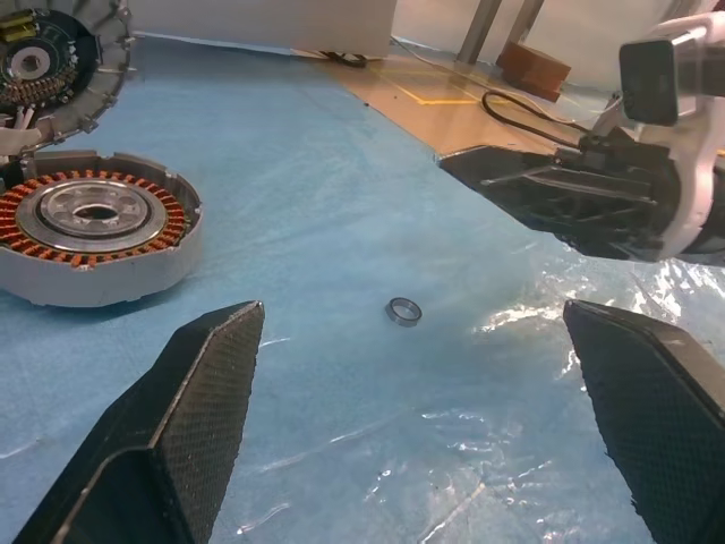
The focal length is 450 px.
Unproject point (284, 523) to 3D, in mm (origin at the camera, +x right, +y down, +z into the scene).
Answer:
(-28, 86, 153)

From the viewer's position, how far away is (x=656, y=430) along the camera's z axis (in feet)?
0.22

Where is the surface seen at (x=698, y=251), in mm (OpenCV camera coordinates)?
(166, -12, 220)

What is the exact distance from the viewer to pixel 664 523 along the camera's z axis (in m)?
0.07

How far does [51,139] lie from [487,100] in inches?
27.28

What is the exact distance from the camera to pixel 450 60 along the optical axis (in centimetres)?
92.9

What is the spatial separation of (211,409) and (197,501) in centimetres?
1.4

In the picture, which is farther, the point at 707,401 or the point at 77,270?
the point at 77,270

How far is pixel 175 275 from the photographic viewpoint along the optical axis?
20.8 centimetres

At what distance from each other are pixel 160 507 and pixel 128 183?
0.20 m

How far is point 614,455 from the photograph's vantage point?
0.262 feet

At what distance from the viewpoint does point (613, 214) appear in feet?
0.64

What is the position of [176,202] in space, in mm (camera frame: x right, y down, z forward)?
(-99, -38, 231)

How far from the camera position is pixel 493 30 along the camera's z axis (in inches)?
36.27

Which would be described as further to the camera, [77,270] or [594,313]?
[77,270]

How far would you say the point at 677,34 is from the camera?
19.2 centimetres

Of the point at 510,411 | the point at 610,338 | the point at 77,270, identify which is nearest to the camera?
the point at 610,338

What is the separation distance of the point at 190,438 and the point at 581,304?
0.265ft

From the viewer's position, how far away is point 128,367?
0.593ft

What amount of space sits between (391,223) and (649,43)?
7.34 inches

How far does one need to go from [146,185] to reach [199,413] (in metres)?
0.20

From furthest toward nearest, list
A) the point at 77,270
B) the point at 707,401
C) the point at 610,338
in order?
the point at 77,270
the point at 610,338
the point at 707,401
